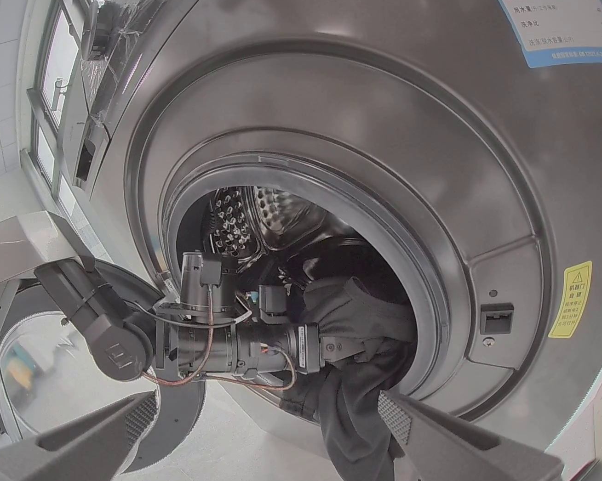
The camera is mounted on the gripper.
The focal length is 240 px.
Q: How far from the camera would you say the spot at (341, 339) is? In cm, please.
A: 22.7 centimeters
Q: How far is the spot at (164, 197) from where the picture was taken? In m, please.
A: 0.228 meters
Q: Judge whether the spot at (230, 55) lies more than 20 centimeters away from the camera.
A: no
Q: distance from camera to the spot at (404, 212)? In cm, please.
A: 13.4 centimeters
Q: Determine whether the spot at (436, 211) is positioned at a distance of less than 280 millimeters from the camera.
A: yes
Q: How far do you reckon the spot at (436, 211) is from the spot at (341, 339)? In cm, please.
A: 15.7 centimeters
